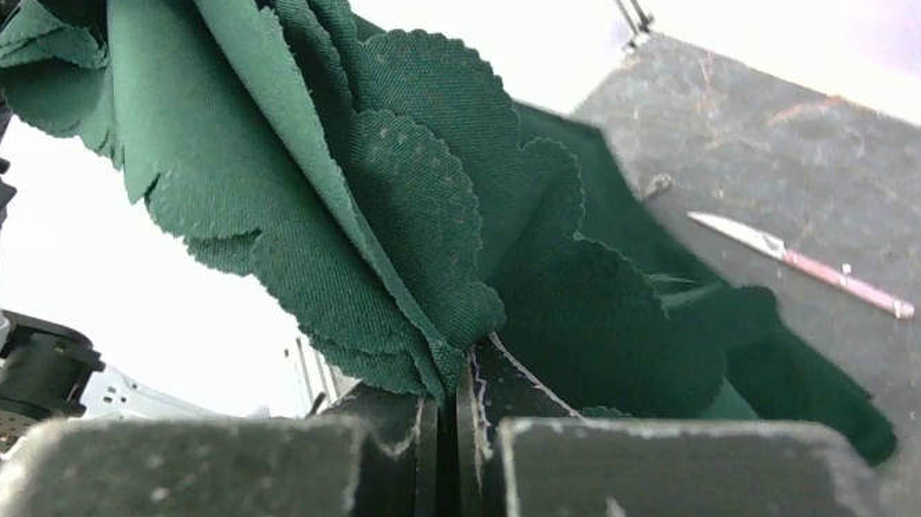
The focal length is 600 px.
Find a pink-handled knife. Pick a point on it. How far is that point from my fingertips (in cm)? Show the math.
Where the fingertips would meet: at (450, 310), depth ≈ 15.0 cm
Pink-handled knife: at (769, 244), depth ≈ 58.7 cm
Forward = object depth - fingertip depth = 58.7 - 15.0 = 43.7 cm
Right of the fingertips ≈ 30.8 cm
Down from the fingertips ≈ -1.5 cm
Total distance = √(forward² + right² + down²) = √(43.7² + 30.8² + (-1.5)²) = 53.5 cm
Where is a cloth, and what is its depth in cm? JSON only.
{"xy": [405, 182], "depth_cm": 9.8}
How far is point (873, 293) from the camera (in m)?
0.504
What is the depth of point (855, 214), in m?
0.551
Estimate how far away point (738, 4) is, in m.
0.708
